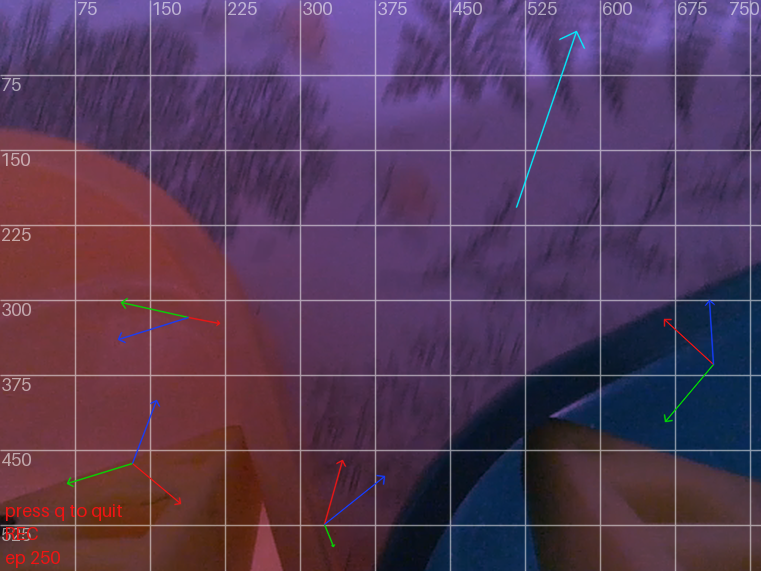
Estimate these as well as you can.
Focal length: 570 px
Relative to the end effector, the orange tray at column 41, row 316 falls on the left.
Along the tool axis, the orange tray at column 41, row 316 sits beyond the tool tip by 57 millimetres.
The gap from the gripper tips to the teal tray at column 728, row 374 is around 89 millimetres.
